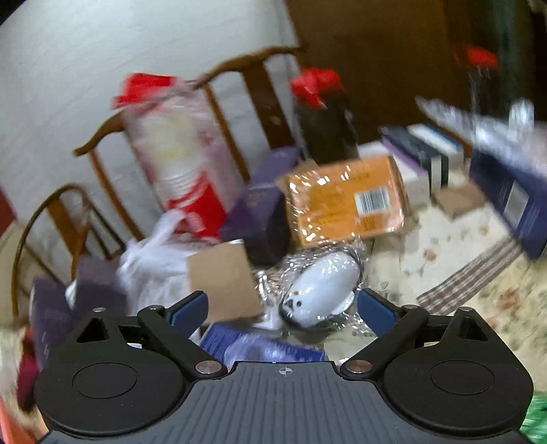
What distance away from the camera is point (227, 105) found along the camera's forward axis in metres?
1.030

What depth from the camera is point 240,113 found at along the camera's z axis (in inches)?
41.95

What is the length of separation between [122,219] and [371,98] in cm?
101.0

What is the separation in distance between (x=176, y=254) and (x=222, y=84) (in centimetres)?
99.6

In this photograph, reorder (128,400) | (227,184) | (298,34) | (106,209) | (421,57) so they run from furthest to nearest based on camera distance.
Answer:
(106,209) > (298,34) > (421,57) > (227,184) > (128,400)

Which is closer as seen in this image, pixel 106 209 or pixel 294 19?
pixel 294 19

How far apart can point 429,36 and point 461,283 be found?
0.632 meters

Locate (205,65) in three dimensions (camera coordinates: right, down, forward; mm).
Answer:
(-340, -713, 886)

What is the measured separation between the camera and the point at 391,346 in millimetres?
68

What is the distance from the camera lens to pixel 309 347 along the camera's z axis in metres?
0.193

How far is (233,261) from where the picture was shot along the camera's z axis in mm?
237

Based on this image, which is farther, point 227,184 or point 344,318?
point 227,184

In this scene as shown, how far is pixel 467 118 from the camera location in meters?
0.239

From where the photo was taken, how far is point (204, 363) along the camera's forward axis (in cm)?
6.4

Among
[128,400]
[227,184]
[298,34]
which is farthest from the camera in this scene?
[298,34]

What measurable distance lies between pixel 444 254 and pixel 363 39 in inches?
32.51

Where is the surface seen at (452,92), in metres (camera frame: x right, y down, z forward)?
(0.443, -0.367, 0.490)

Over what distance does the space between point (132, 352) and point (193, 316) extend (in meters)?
0.052

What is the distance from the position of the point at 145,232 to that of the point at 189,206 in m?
1.133

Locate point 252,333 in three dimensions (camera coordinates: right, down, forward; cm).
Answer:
(-2.8, 8.7, 20.5)

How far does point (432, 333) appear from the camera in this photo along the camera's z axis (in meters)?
0.076

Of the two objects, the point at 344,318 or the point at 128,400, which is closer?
the point at 128,400

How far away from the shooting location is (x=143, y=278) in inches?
9.06
